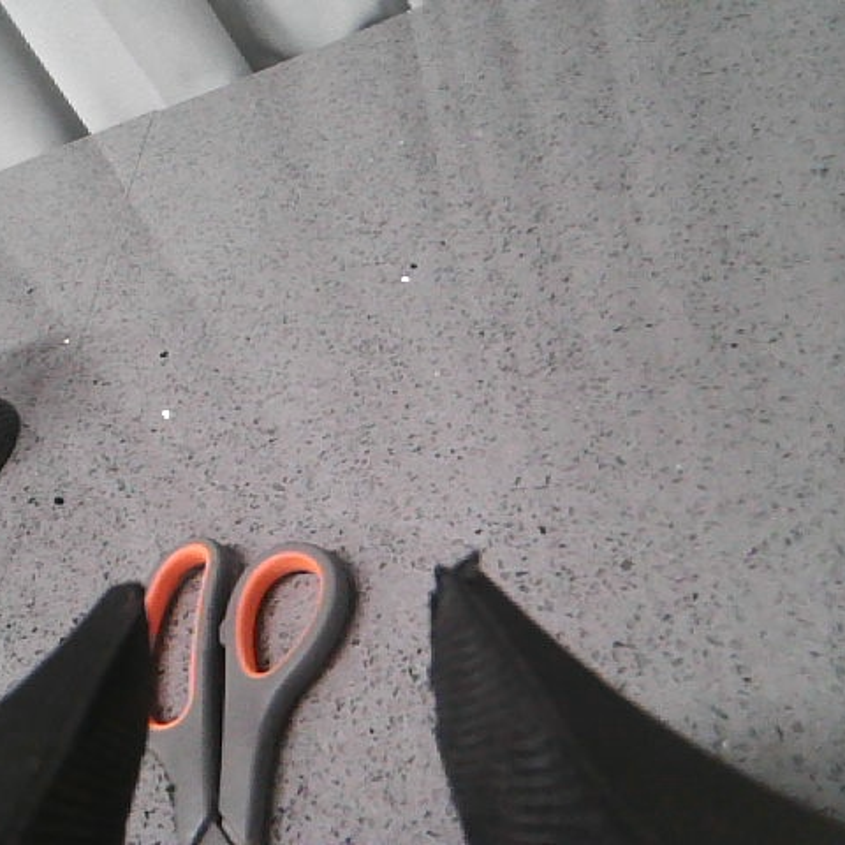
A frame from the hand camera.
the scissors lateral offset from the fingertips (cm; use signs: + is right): -2.3
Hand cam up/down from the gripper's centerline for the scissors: down
